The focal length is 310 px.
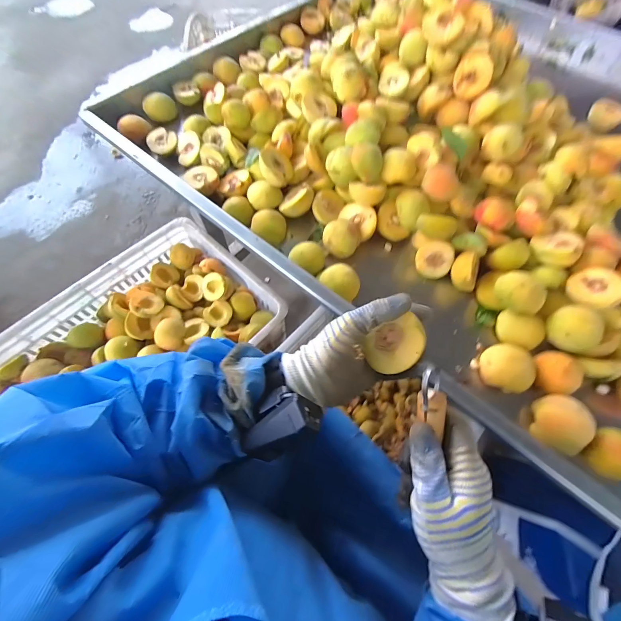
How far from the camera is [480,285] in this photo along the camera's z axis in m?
0.478

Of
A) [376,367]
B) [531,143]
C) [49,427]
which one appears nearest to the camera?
[49,427]

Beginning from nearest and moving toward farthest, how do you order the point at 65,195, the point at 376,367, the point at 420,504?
the point at 420,504 < the point at 376,367 < the point at 65,195

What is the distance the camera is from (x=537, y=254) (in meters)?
0.463

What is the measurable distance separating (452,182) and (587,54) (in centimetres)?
71.6

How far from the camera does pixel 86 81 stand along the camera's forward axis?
1352 mm

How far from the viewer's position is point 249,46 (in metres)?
0.738

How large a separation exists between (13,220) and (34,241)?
146 millimetres

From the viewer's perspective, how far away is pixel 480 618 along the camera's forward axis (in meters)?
0.229

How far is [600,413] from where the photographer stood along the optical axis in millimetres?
435

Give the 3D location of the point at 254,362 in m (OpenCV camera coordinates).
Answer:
(-0.052, 0.048, 0.291)

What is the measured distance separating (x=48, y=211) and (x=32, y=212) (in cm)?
5.2

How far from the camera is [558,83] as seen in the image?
2.506 feet

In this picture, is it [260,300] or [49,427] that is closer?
[49,427]

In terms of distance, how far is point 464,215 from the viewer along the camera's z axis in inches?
19.94

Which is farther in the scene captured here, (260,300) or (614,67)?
(614,67)

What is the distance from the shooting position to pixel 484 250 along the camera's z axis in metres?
0.474

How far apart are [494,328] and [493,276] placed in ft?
0.256

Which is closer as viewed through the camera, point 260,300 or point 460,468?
point 460,468

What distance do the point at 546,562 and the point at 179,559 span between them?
623mm

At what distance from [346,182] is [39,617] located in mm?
532

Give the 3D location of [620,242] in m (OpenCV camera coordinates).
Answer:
(0.449, -0.098, 0.453)

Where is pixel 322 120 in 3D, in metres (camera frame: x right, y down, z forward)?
(0.021, -0.324, 0.534)
